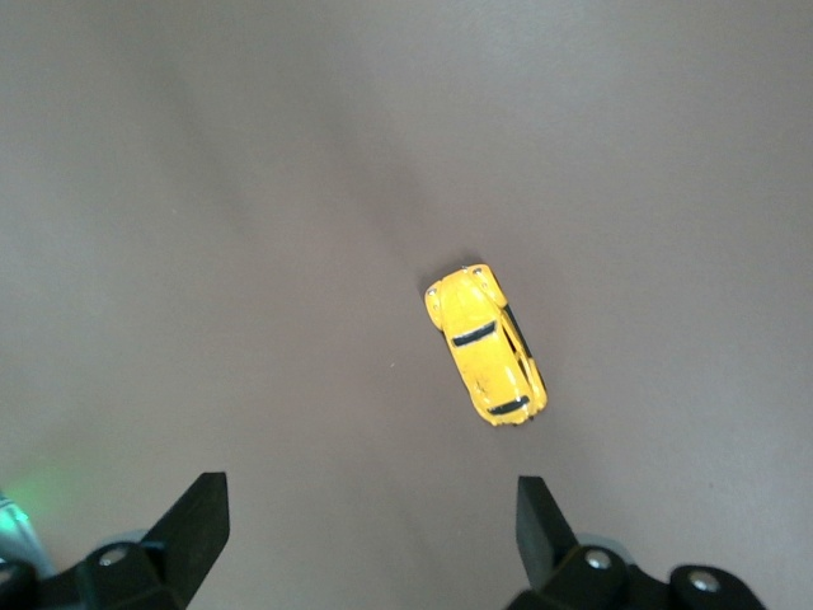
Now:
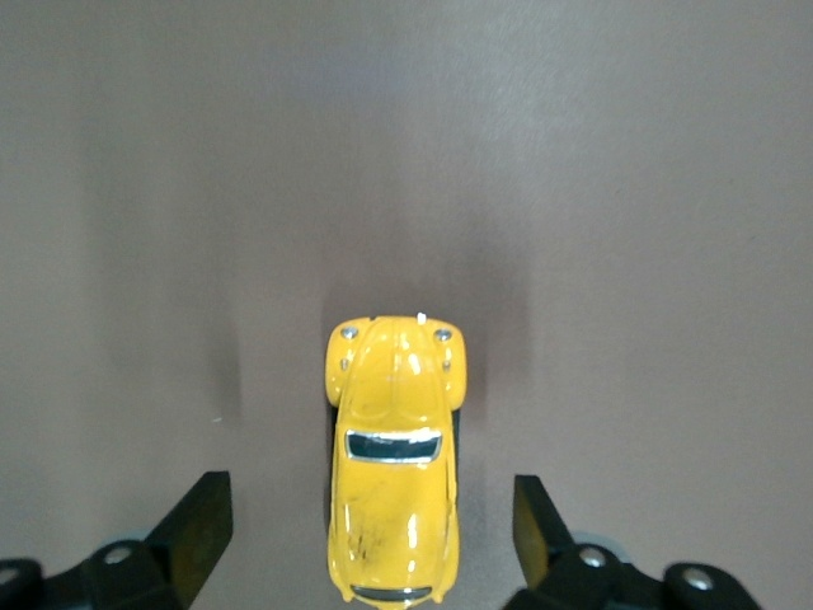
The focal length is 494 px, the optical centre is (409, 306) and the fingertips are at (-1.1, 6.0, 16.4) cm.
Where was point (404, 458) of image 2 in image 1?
[481, 337]
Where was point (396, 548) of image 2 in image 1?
[497, 381]
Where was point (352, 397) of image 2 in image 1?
[446, 321]
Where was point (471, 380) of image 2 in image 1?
[504, 287]
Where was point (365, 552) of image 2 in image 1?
[483, 388]
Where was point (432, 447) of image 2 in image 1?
[493, 327]
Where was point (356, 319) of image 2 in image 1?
[433, 284]
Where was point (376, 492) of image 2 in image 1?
[475, 358]
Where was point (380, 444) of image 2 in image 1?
[468, 336]
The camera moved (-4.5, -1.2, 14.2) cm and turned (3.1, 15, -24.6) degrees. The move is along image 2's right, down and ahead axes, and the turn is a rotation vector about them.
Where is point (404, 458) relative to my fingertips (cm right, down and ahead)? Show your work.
Same point in image 1: (481, 337)
Lens distortion: small
Corrected for the turn = (481, 337) rotated by (-3.1, -15, 24.6) degrees = (330, 363)
Shift in y = 363 − 458 = -95 px
Pixels from centre = 363 − 306 = 57 px
Depth = (focal length × move down − pixels from centre × move ahead) / shift = (494 × (-1.2) − 57 × 14.2) / (-95) = (-592.8 − 809.4) / (-95) = -1402.2 / (-95) = 14.8 cm
Right of the camera = (x − centre x) × depth / focal length = (404 − 409) × 14.8 / 494 = -0.1 cm
Down from the camera = (y − centre y) × depth / focal length = (458 − 306) × 14.8 / 494 = 4.6 cm
Offset = (right, down, depth) − fingertips = (-0.1, 4.6, 14.8) − (-1.1, 6.0, 16.4) = (1.0, -1.4, -1.6) cm
Between the fingers? maybe
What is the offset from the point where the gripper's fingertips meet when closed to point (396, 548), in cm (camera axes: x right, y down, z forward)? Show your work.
Same point in image 1: (497, 381)
Lens distortion: small
Corrected for the turn = (497, 381) rotated by (-3.1, -15, 24.6) degrees = (326, 410)
Shift in y = 410 − 548 = -138 px
Pixels from centre = 410 − 306 = 104 px
Depth = (focal length × move down − pixels from centre × move ahead) / shift = (494 × (-1.2) − 104 × 14.2) / (-138) = (-592.8 − 1476.8) / (-138) = -2069.6 / (-138) = 15.0 cm
Right of the camera = (x − centre x) × depth / focal length = (396 − 409) × 15.0 / 494 = -0.4 cm
Down from the camera = (y − centre y) × depth / focal length = (548 − 306) × 15.0 / 494 = 7.3 cm
Offset = (right, down, depth) − fingertips = (-0.4, 7.3, 15.0) − (-1.1, 6.0, 16.4) = (0.7, 1.3, -1.4) cm
Between the fingers? maybe
